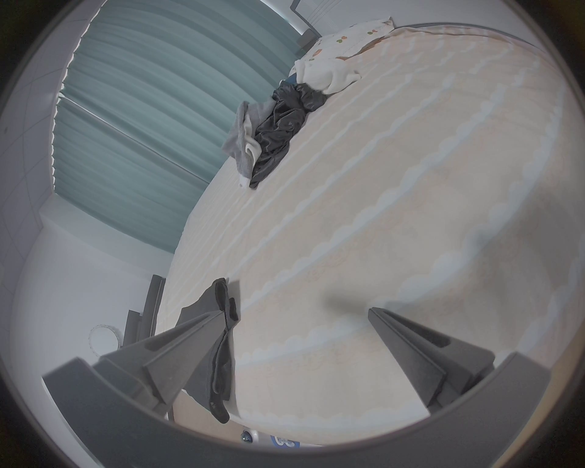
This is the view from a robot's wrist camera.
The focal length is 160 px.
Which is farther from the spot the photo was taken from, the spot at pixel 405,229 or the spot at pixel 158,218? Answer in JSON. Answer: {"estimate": "spot at pixel 158,218"}
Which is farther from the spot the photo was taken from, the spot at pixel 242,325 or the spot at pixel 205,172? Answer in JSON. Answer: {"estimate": "spot at pixel 205,172"}
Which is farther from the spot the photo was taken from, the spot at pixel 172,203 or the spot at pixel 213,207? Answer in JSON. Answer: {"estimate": "spot at pixel 172,203"}
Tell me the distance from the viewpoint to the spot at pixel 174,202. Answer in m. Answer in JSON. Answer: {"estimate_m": 1.69}
